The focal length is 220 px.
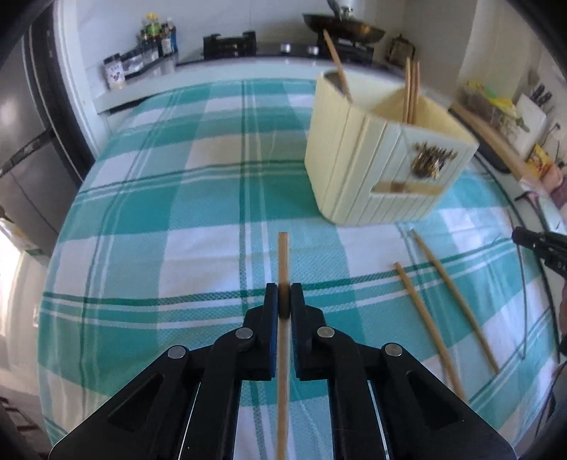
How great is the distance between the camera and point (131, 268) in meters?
0.181

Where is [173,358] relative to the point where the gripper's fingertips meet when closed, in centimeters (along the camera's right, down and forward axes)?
(-3.4, 0.5, -7.5)

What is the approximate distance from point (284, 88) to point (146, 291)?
0.493 meters

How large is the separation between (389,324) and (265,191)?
7.50 inches

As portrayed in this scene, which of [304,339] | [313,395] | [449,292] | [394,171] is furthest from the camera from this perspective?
[449,292]

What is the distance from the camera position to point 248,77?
17.69 inches

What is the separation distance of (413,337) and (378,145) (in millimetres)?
170

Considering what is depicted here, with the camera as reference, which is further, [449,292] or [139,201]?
[139,201]

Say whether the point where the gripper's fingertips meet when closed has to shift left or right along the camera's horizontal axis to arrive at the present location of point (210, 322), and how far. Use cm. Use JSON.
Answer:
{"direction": "left", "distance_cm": 5.8}

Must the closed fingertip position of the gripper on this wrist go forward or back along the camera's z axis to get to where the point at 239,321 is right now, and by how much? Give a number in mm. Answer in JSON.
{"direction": "forward", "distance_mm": 35}

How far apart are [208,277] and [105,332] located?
0.404ft

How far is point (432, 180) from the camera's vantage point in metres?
0.172

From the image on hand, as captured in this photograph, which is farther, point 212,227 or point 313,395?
point 212,227

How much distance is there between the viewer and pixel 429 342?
15.6 cm

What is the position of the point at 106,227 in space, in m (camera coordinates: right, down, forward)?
(-0.212, -0.008, 0.203)

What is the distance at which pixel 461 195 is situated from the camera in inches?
10.98

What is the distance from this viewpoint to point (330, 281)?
0.190 metres

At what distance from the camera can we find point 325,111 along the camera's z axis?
0.583 feet

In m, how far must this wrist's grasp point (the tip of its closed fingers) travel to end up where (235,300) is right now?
0.064

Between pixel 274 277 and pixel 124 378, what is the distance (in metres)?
0.172

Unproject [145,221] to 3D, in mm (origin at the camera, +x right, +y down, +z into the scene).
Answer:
(-153, -15, 213)

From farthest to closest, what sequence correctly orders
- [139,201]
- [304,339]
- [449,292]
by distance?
[139,201] → [449,292] → [304,339]

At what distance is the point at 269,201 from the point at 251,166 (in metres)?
0.066

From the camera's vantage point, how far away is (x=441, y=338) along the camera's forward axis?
154mm

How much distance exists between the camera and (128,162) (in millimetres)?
272

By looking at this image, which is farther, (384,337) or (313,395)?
(384,337)

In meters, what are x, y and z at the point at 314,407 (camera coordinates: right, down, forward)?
(0.025, 0.134, 0.129)
